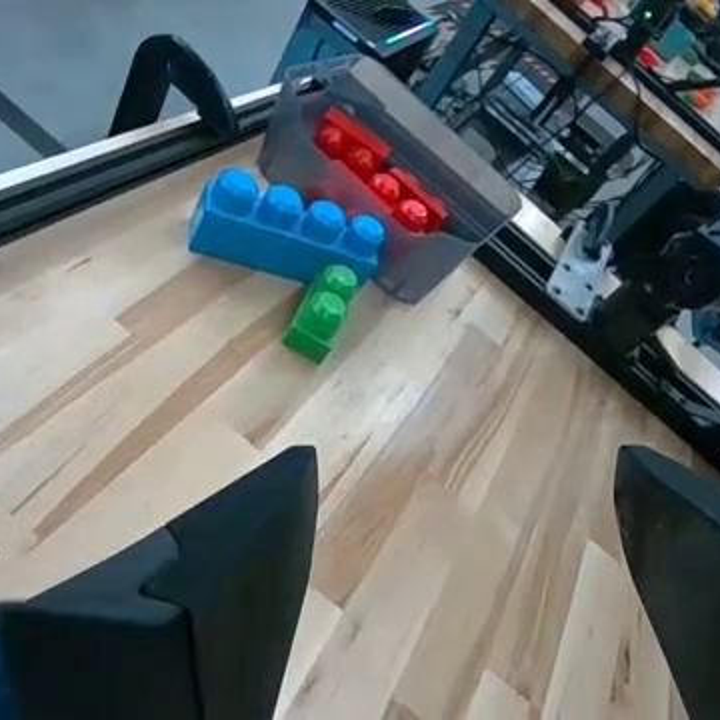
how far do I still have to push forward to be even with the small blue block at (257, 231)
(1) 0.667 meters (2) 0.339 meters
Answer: (2)
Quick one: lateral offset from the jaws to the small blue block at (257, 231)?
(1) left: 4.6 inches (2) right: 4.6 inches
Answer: (1)
